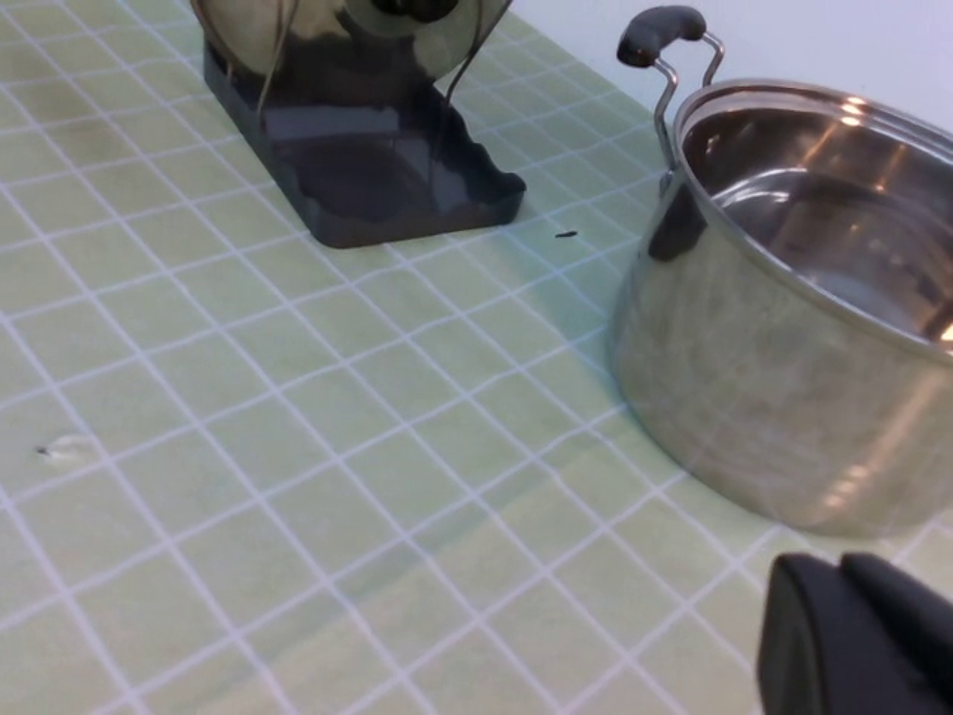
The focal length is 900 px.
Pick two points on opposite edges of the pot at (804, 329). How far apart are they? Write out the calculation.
Physical size ≈ 23.9 cm
Opposite edges: (780, 81), (780, 522)
Apparent size = 522 - 81 = 441 px
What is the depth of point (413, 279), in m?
0.516
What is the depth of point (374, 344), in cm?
47.1
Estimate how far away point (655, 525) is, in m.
0.433
